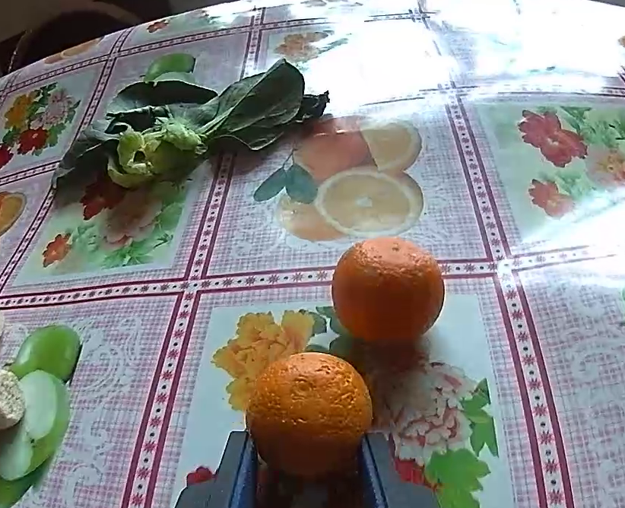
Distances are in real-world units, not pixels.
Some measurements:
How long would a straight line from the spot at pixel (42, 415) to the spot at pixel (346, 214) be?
Somewhere around 150 millimetres.
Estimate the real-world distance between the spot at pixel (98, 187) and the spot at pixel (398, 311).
I'd say 206 millimetres.
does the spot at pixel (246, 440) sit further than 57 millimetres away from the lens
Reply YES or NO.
YES.
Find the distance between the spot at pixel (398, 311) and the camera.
It's about 137 millimetres away.
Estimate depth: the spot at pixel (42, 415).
I'd estimate 151 millimetres.
